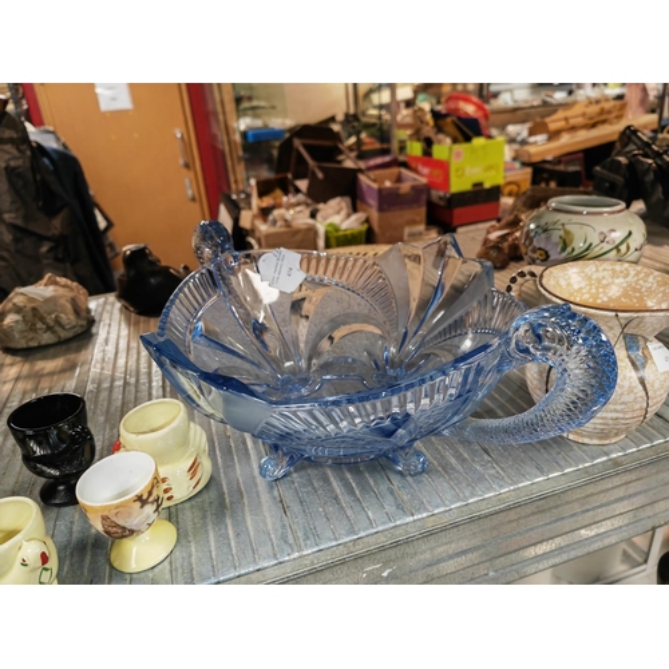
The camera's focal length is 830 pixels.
<question>Tell me how wide the cream egg cup with floral pattern at column 127, row 510 is.</question>
<answer>4.3 cm.</answer>
<question>How broad is the black egg cup at column 54, row 443?</question>
<answer>4.5 cm.</answer>
<question>Please estimate the real-world length of the cream egg cup with floral pattern at column 127, row 510, taking its longest visible dimension.</question>
<answer>6.8 cm.</answer>
<question>What's the range from the camera to the cream egg cup with floral pattern at column 127, row 510?</question>
<answer>45.9 cm.</answer>
<question>How long is the black egg cup at column 54, row 443 at its longest point?</question>
<answer>6.9 cm.</answer>
